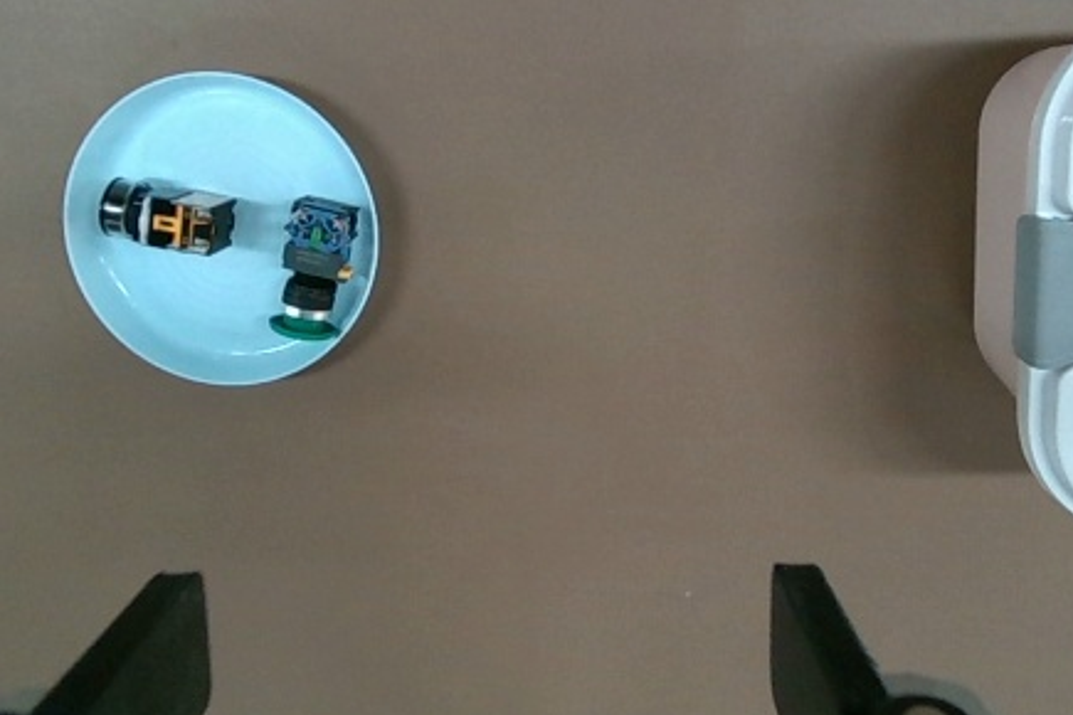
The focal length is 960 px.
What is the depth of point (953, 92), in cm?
53.0
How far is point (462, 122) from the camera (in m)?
0.55
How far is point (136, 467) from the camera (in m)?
0.60
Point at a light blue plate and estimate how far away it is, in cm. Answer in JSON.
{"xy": [228, 134], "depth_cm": 55.2}
